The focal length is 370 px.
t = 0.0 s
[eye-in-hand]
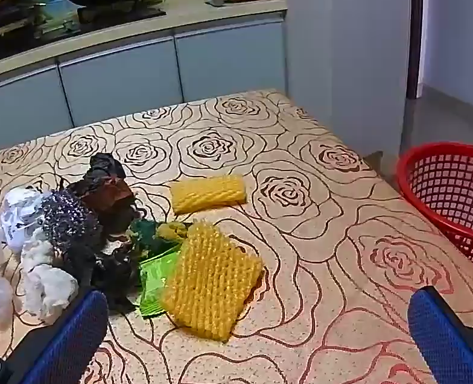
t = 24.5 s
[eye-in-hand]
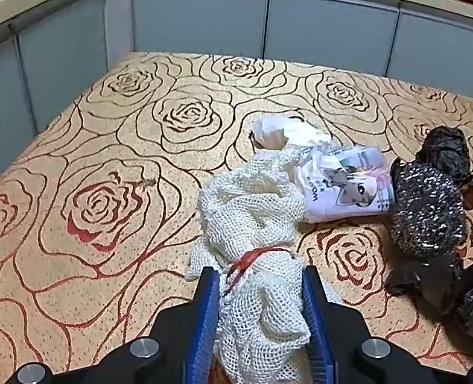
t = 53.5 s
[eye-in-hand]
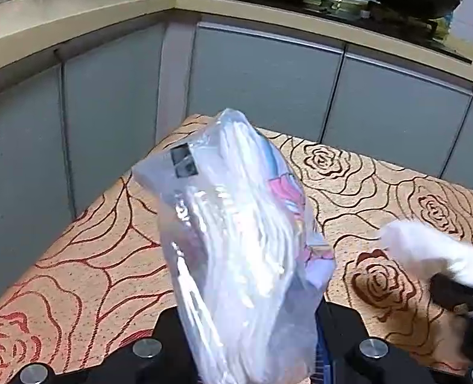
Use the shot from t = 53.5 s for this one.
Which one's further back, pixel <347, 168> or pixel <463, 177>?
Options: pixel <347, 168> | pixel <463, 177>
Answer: pixel <463, 177>
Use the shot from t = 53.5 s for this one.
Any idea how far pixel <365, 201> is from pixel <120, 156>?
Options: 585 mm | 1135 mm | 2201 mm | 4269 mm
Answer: 585 mm
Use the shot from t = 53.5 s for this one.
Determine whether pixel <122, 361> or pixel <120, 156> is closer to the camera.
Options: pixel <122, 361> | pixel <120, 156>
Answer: pixel <122, 361>
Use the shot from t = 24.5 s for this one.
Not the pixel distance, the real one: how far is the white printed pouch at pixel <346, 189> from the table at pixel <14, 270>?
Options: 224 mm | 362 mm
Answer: 224 mm
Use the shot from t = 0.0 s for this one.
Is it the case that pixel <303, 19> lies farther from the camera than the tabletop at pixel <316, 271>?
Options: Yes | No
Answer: Yes
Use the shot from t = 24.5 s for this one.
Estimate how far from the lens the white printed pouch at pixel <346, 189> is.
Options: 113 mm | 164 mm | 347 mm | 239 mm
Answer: 239 mm
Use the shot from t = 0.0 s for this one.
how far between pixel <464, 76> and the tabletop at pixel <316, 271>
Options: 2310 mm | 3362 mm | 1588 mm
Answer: 2310 mm
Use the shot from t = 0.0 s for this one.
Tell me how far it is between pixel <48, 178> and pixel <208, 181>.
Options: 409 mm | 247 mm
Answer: 247 mm
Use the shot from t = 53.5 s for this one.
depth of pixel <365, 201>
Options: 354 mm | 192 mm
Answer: 354 mm
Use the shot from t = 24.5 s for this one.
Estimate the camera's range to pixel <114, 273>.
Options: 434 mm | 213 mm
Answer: 213 mm
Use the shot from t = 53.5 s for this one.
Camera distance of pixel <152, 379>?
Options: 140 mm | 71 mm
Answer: 71 mm
